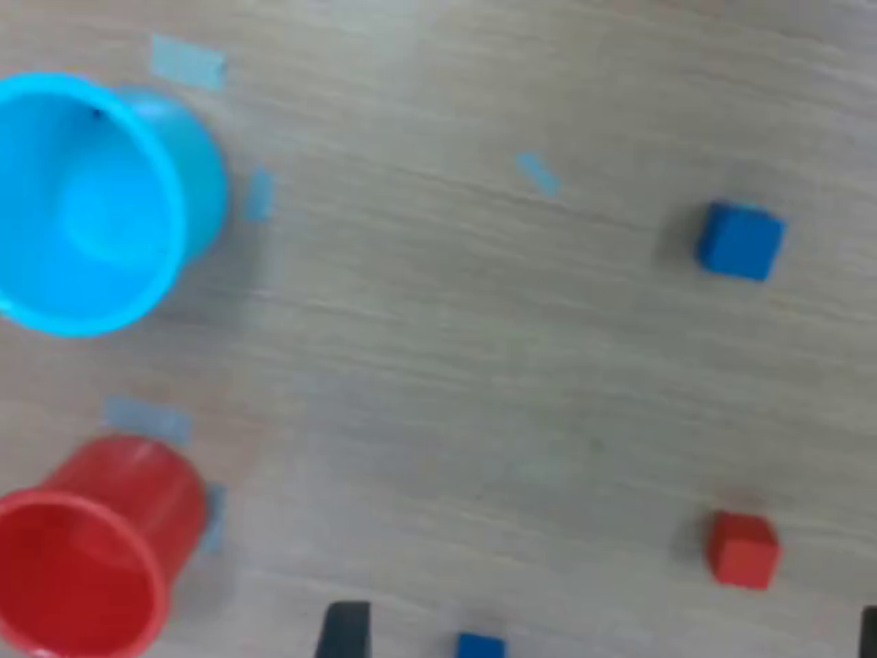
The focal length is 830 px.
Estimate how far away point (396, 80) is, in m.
0.362
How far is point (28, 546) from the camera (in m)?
0.418
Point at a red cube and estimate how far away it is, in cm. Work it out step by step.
Pixel: (744, 544)
Edge pixels: (738, 585), (749, 516)
Apparent span = √((749 − 738)² + (585 − 516)²) = 70 px
Real span ≈ 3.3 cm
Depth = focal length × real span ÷ apparent span = 830 × 3.3 ÷ 70 = 39.1 cm
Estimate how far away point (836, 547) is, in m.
0.416
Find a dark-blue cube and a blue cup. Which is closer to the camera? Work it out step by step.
Dark-blue cube: at (742, 239), depth ≈ 34.4 cm
Blue cup: at (114, 177), depth ≈ 38.3 cm
Compare the depths: 34.4 < 38.3
Closer: dark-blue cube
